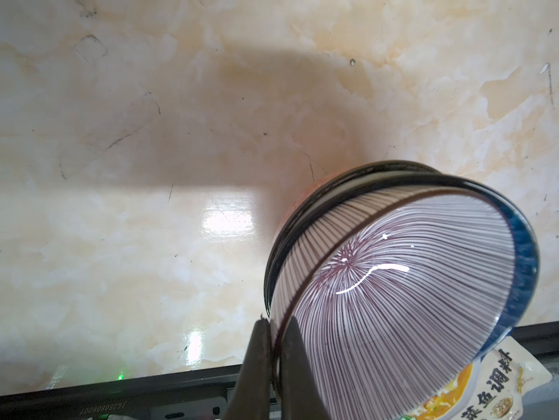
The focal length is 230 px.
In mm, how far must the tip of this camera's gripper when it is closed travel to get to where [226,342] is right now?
133

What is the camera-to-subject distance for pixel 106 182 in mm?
141

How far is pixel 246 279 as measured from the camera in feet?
0.612

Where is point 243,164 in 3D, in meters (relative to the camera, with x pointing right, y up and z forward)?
(-0.024, 0.028, 0.153)

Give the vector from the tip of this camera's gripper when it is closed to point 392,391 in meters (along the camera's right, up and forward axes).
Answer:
(0.064, -0.042, 0.035)

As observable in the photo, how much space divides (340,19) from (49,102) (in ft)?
0.549

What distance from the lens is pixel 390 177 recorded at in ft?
0.302

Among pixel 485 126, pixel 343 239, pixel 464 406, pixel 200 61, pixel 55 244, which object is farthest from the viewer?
pixel 464 406

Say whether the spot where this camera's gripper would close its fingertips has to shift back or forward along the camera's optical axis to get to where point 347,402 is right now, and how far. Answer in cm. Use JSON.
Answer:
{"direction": "forward", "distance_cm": 2.8}

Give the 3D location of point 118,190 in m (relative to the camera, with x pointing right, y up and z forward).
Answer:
(-0.102, 0.012, 0.144)

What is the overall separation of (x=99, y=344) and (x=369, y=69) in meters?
0.270

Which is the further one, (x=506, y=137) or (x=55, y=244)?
(x=506, y=137)

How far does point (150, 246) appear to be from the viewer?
16.2cm

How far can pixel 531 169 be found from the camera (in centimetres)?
20.0

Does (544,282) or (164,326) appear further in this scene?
(544,282)

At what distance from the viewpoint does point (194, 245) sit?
0.552ft

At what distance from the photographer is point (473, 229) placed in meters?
0.110

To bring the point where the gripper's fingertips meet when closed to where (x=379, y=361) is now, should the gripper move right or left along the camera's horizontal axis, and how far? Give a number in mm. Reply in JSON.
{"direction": "right", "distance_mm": 60}

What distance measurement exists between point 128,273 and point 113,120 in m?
0.098

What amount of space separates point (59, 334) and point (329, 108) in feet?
0.813

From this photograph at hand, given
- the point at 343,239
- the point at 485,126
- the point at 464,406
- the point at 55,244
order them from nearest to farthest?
1. the point at 343,239
2. the point at 55,244
3. the point at 485,126
4. the point at 464,406

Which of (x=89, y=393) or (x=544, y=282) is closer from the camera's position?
(x=89, y=393)

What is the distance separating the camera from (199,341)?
201 millimetres

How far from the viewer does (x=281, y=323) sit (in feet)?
0.262

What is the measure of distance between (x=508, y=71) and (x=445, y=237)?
0.135 metres

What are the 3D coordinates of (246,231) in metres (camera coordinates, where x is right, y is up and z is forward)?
(-0.025, -0.014, 0.171)

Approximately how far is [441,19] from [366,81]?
0.056 metres
